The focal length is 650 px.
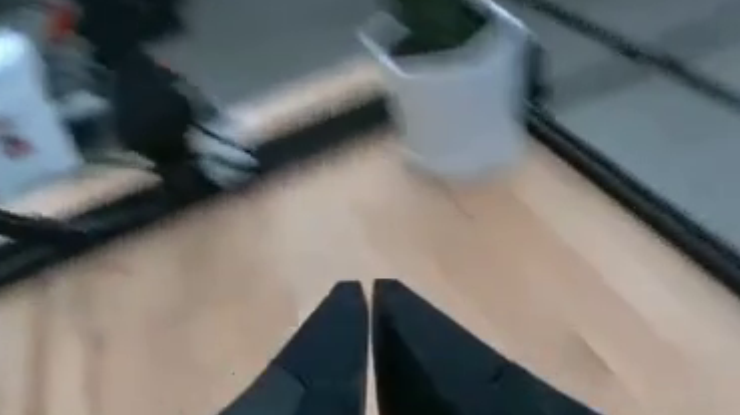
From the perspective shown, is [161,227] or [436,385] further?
[161,227]

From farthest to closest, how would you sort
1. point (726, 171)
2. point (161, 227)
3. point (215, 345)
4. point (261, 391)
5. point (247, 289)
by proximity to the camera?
point (726, 171), point (161, 227), point (247, 289), point (215, 345), point (261, 391)

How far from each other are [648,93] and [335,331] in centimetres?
228.7

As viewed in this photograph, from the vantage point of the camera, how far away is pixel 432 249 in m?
0.601

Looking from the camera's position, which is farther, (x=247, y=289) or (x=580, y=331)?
(x=247, y=289)

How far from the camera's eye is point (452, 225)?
24.44 inches

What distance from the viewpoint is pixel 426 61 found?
608 millimetres

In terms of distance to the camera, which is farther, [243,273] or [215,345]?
[243,273]

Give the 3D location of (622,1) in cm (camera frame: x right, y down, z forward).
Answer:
(98.9, -81.9, 265.7)

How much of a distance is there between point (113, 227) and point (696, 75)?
2.027 metres

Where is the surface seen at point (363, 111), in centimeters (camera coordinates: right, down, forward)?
(-0.9, -11.5, 77.8)

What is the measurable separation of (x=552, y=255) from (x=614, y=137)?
62.07 inches

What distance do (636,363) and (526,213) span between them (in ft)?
0.584

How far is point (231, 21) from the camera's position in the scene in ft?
11.208

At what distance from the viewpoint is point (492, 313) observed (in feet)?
1.752

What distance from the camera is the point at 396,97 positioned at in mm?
634

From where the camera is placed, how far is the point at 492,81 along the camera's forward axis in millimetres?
599

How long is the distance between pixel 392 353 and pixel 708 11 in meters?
2.768

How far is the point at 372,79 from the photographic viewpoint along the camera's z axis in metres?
0.840

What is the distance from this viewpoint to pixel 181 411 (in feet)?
1.692

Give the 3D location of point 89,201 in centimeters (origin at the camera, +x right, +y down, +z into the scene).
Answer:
(-34.1, -0.7, 75.3)

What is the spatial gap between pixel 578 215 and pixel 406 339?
544 mm

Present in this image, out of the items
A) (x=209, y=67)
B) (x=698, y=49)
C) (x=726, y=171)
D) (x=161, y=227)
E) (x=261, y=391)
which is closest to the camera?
(x=261, y=391)
